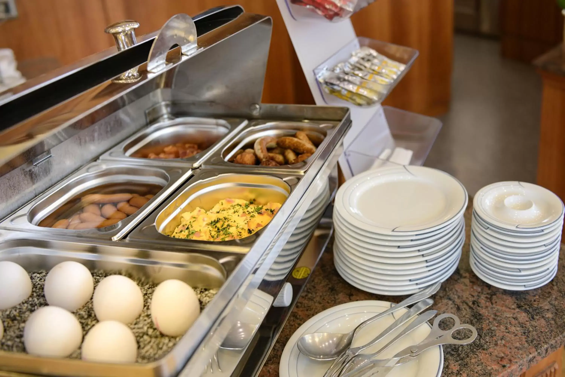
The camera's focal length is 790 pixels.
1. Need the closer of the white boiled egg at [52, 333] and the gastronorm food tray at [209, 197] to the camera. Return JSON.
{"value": "white boiled egg"}
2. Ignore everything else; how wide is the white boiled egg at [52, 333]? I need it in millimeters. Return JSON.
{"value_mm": 45}
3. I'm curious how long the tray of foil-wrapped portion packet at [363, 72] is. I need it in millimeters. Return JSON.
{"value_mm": 154}
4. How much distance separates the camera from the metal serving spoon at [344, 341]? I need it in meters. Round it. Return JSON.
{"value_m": 0.83}
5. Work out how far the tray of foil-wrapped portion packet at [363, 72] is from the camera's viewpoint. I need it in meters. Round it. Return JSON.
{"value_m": 1.16}
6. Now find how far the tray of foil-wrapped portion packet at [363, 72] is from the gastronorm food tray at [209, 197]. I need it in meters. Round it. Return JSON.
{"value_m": 0.36}
